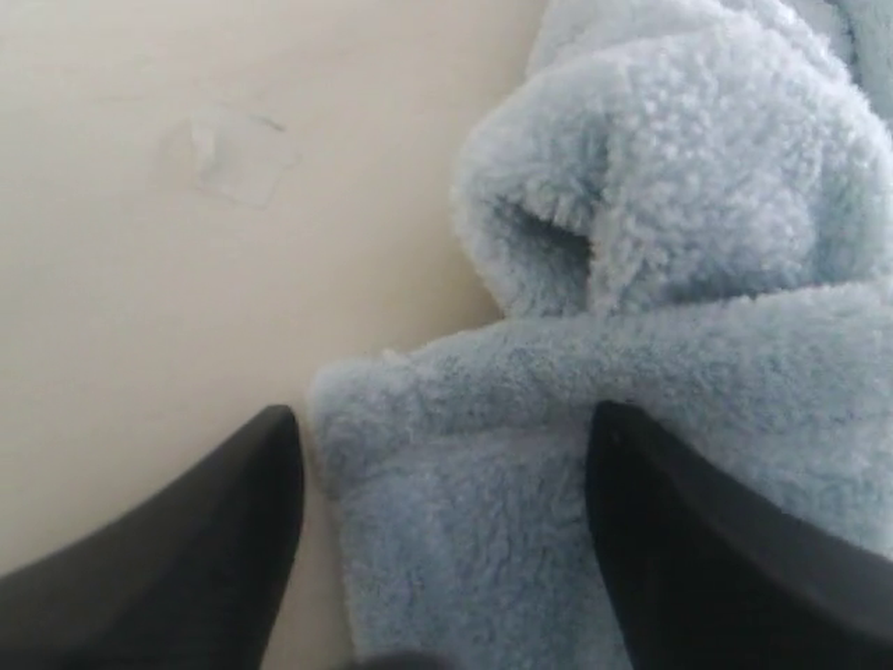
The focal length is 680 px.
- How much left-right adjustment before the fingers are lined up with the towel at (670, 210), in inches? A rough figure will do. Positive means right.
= 1
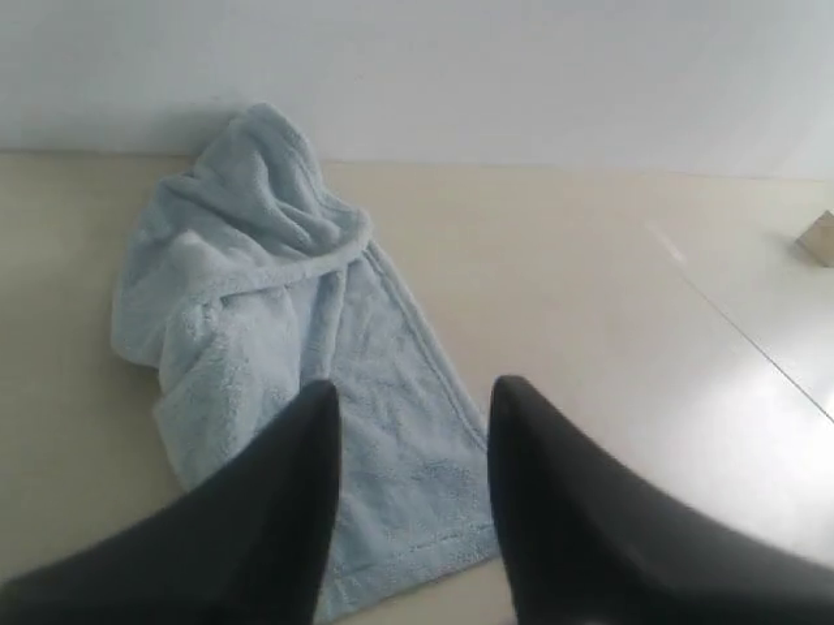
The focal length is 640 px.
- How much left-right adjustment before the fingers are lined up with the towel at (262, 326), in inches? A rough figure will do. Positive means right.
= -4
